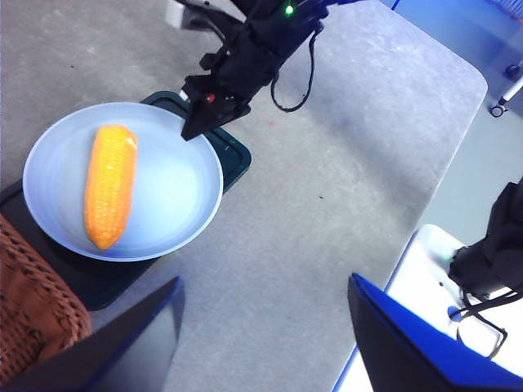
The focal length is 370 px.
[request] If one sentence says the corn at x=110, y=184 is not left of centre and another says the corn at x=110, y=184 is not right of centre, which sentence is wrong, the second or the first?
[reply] the first
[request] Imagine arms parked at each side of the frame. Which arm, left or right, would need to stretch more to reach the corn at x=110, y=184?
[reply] right
